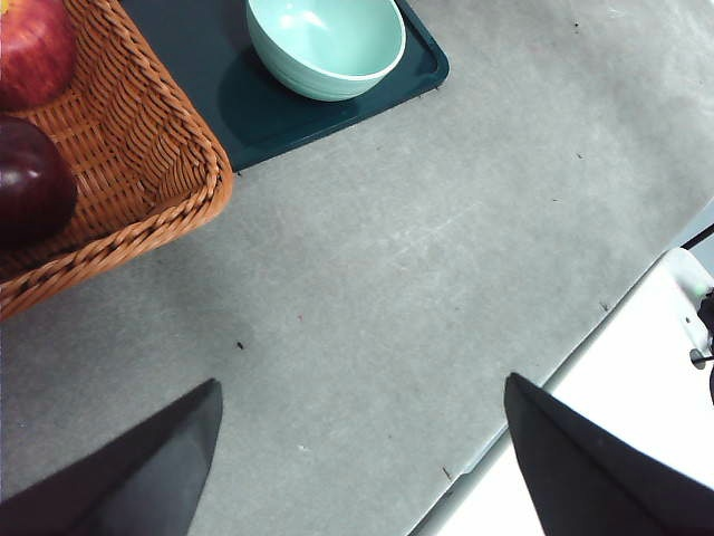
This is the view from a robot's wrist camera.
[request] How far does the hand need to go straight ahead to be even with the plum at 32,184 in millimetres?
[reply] 133 mm
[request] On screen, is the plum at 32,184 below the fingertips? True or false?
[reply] False
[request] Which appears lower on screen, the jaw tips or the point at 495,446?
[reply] The point at 495,446
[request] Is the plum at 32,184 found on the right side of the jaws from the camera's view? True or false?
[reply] False
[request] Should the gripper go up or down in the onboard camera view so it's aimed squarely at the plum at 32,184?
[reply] Up
